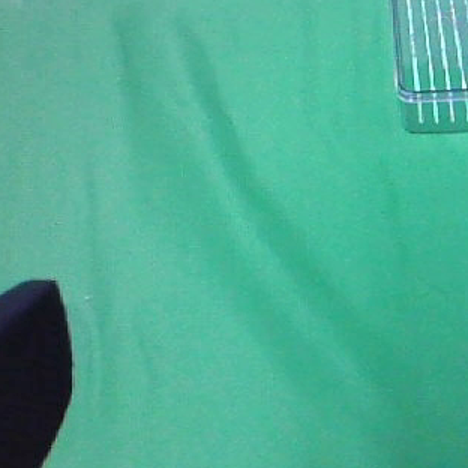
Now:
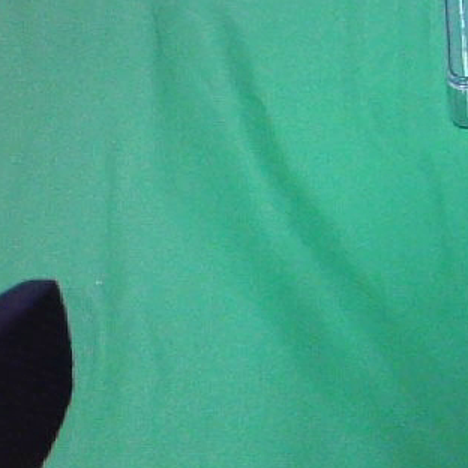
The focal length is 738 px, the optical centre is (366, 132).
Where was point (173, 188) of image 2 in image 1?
[149, 203]
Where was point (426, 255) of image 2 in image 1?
[384, 256]
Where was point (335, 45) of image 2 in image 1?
[293, 55]
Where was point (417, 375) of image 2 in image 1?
[379, 366]
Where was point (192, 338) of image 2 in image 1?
[177, 343]
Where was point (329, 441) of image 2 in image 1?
[304, 429]
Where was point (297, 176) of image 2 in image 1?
[264, 186]
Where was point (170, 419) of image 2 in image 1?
[162, 417]
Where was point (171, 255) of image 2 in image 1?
[153, 267]
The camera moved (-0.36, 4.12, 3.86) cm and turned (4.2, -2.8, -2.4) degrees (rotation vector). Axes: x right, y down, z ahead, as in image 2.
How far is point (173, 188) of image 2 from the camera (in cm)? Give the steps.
Match in image 1: (149, 203)
Lens distortion: small
Corrected for the turn = (149, 203) rotated by (-4.2, 2.8, 2.4) degrees = (182, 248)
Shift in y = 248 − 188 = 60 px
Pixels from centre = 248 − 132 = 116 px
Depth = (focal length × move down − pixels from centre × move ahead) / shift = (738 × 4.12 − 116 × 3.86) / 60 = (3040.56 − 447.76) / 60 = 2592.8 / 60 = 43.2 cm
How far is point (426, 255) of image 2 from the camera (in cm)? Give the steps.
Match in image 1: (384, 256)
Lens distortion: small
Corrected for the turn = (384, 256) rotated by (-4.2, 2.8, 2.4) degrees = (414, 314)
Shift in y = 314 − 255 = 59 px
Pixels from centre = 314 − 132 = 182 px
Depth = (focal length × move down − pixels from centre × move ahead) / shift = (738 × 4.12 − 182 × 3.86) / 59 = (3040.56 − 702.52) / 59 = 2338.04 / 59 = 39.6 cm
